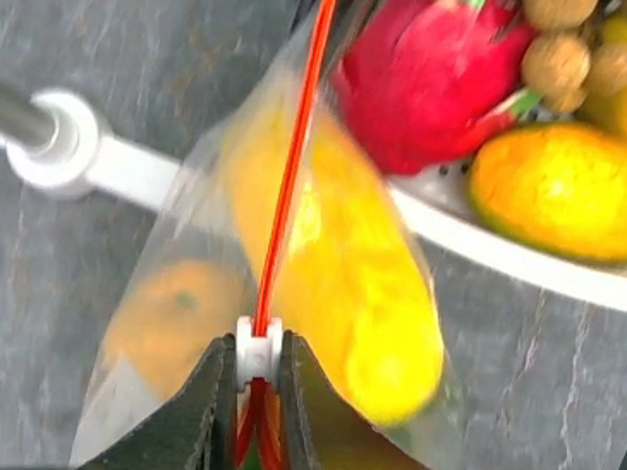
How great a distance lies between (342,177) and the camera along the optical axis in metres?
0.207

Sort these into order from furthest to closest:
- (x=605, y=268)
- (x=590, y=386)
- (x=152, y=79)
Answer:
(x=152, y=79)
(x=590, y=386)
(x=605, y=268)

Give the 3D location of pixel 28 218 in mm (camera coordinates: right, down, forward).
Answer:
(-173, -10, 399)

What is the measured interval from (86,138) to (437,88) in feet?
0.639

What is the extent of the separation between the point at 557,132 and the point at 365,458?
10.52 inches

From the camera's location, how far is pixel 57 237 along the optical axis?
1.300ft

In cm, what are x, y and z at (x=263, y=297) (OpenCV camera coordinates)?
(-1.0, 1.3, 13.7)

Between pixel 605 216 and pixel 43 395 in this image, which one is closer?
pixel 605 216

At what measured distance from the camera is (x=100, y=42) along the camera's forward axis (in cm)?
40.9

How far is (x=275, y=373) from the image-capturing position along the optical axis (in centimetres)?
13.7

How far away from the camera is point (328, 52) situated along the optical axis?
154 millimetres

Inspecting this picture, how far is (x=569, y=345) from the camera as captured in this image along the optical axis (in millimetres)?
370

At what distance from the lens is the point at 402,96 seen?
0.996 feet

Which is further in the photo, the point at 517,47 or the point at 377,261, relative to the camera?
the point at 517,47

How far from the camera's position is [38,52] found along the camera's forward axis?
41.1cm

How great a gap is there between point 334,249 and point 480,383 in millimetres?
216

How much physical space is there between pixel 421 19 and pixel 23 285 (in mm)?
272

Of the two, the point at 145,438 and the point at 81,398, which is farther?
the point at 81,398

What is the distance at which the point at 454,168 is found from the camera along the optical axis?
0.364m

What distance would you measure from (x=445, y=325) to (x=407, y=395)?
0.205m

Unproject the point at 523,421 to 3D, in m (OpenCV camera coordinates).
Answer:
(0.113, 0.101, 0.367)

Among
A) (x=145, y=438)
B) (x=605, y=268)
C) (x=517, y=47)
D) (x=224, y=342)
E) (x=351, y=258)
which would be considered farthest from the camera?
(x=605, y=268)

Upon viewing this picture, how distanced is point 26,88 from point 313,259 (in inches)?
11.90
